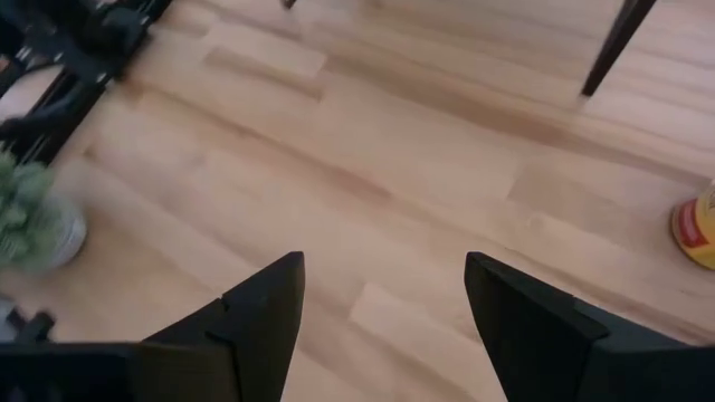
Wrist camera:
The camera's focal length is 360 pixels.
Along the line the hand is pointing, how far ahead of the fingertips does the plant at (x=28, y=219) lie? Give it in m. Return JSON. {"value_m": 0.254}
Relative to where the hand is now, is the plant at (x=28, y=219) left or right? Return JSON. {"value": "left"}
